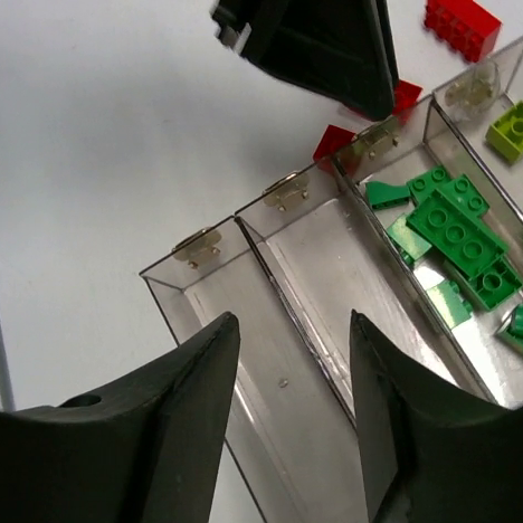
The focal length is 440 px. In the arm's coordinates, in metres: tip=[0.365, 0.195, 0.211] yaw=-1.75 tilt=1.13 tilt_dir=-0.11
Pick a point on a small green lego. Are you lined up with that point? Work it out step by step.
Small green lego: at (519, 129)
Going straight down, the gripper lands at: (338, 356)
Offset right in the image ≈ 0.143 m
Offset up in the image ≈ 0.172 m
Image right, in the arm's axes = (cos(yaw), sin(yaw)) = (cos(-1.75), sin(-1.75)) = (-0.178, -0.984)
Image up, in the arm's axes = (-sin(yaw), cos(yaw)) = (0.984, -0.178)
Move = offset right × image right + offset up × image up = 0.143 × (-0.178, -0.984) + 0.172 × (0.984, -0.178) = (0.144, -0.171) m
Goal = tip + move = (0.365, 0.195) + (0.144, -0.171) = (0.509, 0.024) m
Distance to move = √(0.144² + (-0.171)²) = 0.224 m
Lined up (within 0.02 m)? 0.224 ≥ 0.02, so no
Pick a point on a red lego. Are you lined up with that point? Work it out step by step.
Red lego: at (462, 22)
Going straight down, the gripper lands at: (338, 356)
Offset right in the image ≈ 0.103 m
Offset up in the image ≈ 0.260 m
Image right, in the arm's axes = (cos(yaw), sin(yaw)) = (cos(-1.75), sin(-1.75)) = (-0.178, -0.984)
Image up, in the arm's axes = (-sin(yaw), cos(yaw)) = (0.984, -0.178)
Move = offset right × image right + offset up × image up = 0.103 × (-0.178, -0.984) + 0.260 × (0.984, -0.178) = (0.238, -0.148) m
Goal = tip + move = (0.365, 0.195) + (0.238, -0.148) = (0.603, 0.047) m
Distance to move = √(0.238² + (-0.148)²) = 0.280 m
Lined up (within 0.02 m)? 0.280 ≥ 0.02, so no
